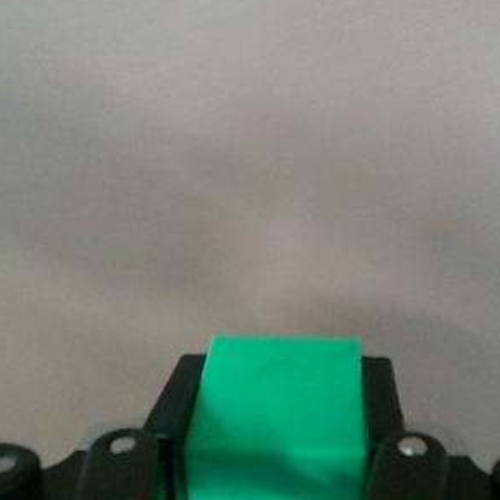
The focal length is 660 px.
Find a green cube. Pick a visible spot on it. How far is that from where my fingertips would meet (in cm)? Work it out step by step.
Where the fingertips would meet: at (284, 422), depth ≈ 16.4 cm
Green cube: at (277, 430), depth ≈ 12.9 cm
Ahead = object depth - fingertip depth = 12.9 - 16.4 = -3.5 cm
Right of the fingertips ≈ 0.1 cm
Down from the fingertips ≈ -1.2 cm
Straight-line distance = √(ahead² + right² + down²) = √((-3.5)² + 0.1² + (-1.2)²) = 3.7 cm
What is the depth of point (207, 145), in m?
0.223
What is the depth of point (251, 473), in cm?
12.6
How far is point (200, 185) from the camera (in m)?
0.225
